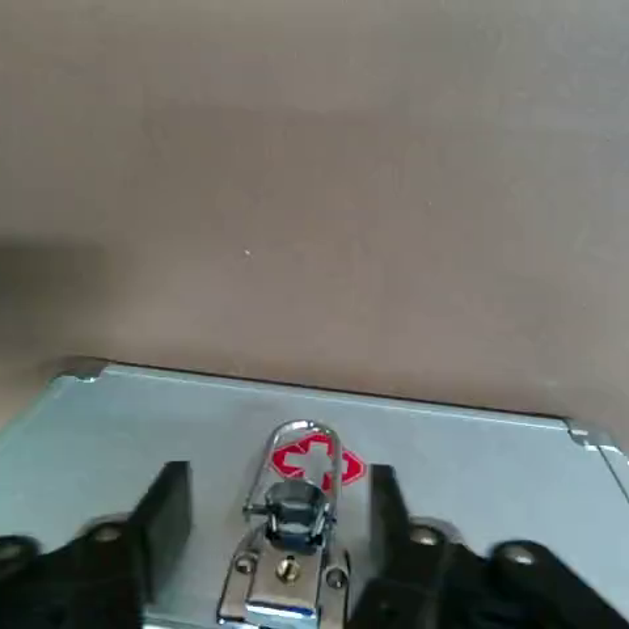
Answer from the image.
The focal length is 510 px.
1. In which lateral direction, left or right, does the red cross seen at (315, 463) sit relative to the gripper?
right
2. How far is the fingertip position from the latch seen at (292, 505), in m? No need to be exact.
about 0.02 metres
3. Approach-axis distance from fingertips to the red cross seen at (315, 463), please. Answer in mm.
about 21 millimetres
